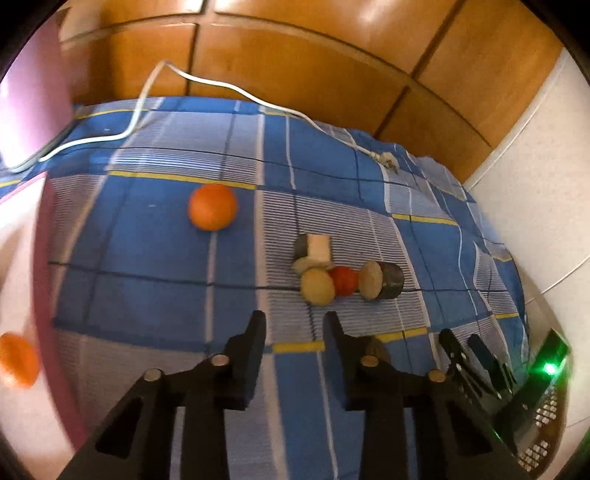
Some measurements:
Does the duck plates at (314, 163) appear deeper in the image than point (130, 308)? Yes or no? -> not in frame
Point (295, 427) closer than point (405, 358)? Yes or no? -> yes
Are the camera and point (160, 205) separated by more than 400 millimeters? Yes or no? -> no
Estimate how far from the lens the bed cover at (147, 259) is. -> 145 millimeters
